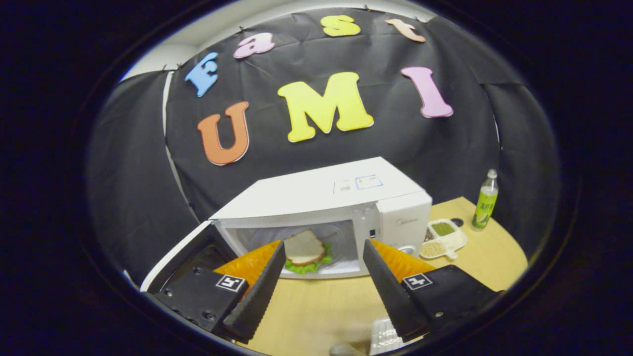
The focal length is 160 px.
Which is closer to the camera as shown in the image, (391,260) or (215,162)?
(391,260)

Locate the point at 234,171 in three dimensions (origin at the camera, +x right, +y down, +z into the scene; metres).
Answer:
(-0.395, -0.057, 0.671)

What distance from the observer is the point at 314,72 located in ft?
1.715

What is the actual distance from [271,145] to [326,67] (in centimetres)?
46.7

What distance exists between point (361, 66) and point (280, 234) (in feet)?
2.719

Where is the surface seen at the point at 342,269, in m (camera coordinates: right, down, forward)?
(0.058, 0.238, 0.320)

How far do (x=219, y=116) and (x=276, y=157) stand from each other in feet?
1.283

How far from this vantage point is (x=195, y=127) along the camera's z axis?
61.5 cm

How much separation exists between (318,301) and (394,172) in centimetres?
39.1

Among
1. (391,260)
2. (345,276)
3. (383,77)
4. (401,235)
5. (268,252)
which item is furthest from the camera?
(383,77)

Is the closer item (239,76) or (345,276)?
(345,276)

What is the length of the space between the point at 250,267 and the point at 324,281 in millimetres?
334

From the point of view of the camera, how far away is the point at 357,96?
0.542 metres

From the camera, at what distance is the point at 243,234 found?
328 millimetres

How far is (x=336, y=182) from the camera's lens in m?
0.356

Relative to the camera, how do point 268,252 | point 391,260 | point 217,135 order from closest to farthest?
1. point 391,260
2. point 268,252
3. point 217,135

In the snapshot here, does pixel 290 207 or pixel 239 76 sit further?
pixel 239 76

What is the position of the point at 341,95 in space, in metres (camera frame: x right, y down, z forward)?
(0.097, -0.402, 0.549)

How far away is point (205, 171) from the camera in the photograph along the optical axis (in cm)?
68.4

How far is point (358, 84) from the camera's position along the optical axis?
0.527 meters

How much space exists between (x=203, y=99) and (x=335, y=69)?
70.2 centimetres

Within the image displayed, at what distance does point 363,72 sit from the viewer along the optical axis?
0.498 metres

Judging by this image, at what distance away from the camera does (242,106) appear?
571 millimetres
